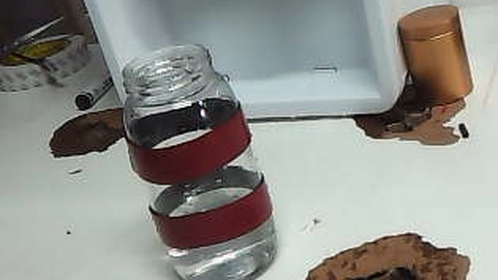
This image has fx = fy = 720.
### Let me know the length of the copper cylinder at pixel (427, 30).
3 inches

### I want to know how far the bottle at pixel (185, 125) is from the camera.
14 inches

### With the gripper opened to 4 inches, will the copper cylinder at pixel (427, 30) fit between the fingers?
Yes

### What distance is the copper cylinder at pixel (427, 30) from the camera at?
21 inches

